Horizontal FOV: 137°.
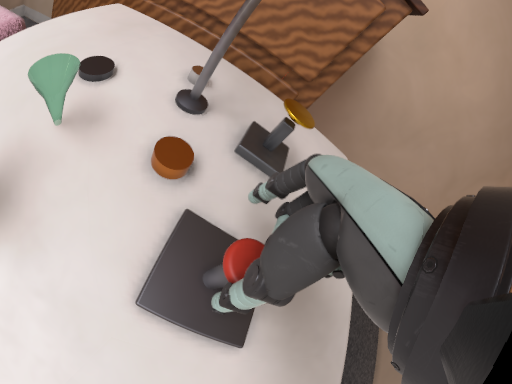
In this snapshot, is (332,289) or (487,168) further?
(487,168)

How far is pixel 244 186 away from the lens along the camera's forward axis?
289 mm

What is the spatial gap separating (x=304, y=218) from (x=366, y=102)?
3.734 ft

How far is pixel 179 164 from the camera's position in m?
0.222

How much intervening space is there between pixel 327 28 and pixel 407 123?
0.860 metres

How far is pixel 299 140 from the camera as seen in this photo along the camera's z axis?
44.3 cm

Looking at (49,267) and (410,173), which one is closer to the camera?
(49,267)

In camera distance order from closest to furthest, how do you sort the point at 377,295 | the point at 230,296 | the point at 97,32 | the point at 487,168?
the point at 377,295 → the point at 230,296 → the point at 97,32 → the point at 487,168

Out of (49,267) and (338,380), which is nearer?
(49,267)

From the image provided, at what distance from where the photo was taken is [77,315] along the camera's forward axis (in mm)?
112

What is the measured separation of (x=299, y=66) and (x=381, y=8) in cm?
27.4

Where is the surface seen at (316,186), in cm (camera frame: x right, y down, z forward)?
(2.8, -0.3, 9.7)

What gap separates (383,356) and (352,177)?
1976 mm

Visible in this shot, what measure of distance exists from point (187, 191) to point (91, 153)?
0.398 feet

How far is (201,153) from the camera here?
27.4 centimetres

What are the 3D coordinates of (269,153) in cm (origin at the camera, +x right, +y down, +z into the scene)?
(2.1, -5.9, 32.6)

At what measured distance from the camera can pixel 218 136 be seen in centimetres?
30.8

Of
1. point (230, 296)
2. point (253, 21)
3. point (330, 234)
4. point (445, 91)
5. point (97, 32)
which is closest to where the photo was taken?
point (330, 234)

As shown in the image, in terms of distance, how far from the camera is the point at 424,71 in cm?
71.2

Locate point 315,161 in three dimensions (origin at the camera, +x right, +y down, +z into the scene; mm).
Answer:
(32, -16, 111)

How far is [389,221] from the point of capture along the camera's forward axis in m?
0.053

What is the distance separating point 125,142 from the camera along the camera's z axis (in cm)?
21.5

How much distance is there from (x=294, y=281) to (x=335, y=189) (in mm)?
41
